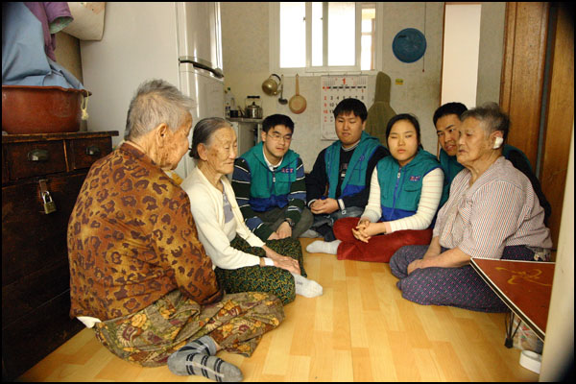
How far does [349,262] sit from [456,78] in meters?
4.91

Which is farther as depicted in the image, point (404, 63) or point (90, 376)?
point (404, 63)

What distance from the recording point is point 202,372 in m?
1.34

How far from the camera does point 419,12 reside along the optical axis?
17.0ft

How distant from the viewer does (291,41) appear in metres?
5.53

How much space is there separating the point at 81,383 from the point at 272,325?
29.1 inches

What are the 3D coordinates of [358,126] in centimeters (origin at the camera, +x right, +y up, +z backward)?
(55, 51, -297)

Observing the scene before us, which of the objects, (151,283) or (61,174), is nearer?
(151,283)

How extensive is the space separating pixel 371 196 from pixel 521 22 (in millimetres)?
1404

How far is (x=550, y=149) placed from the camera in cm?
223

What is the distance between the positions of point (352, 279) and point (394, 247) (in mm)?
402

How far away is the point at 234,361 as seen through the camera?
1.48m

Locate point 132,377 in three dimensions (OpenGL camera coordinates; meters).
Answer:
(-0.57, -0.68, -1.40)

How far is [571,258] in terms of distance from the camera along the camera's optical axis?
2.88 feet

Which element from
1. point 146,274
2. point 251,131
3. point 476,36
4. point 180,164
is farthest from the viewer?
point 476,36

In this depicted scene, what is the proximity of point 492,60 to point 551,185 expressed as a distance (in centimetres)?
184

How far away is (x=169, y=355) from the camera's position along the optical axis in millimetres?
1421

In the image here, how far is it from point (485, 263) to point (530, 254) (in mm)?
371

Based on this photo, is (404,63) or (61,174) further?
(404,63)

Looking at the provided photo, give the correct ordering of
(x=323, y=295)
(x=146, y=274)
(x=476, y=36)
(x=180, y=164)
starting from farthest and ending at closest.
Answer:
1. (x=476, y=36)
2. (x=180, y=164)
3. (x=323, y=295)
4. (x=146, y=274)

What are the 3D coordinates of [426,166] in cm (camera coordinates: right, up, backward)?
(91, 17, -252)

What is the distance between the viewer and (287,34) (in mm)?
5527

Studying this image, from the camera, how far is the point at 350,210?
117 inches
